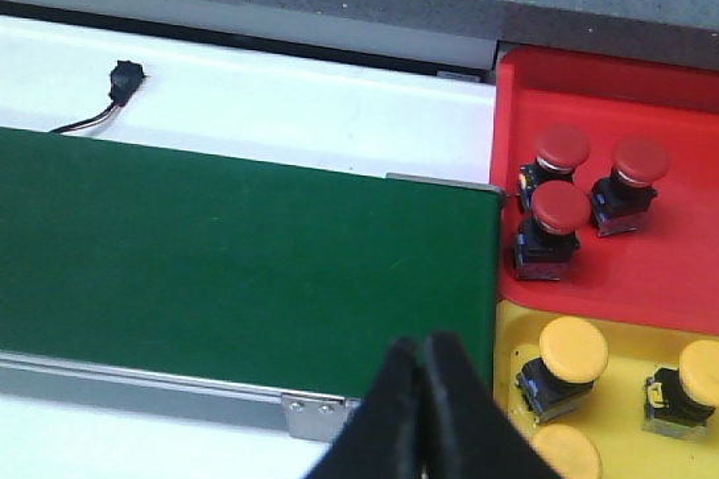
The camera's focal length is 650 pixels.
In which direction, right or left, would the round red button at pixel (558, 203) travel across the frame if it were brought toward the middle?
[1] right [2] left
[2]
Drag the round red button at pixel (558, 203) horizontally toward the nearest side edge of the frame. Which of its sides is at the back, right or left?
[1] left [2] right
[1]
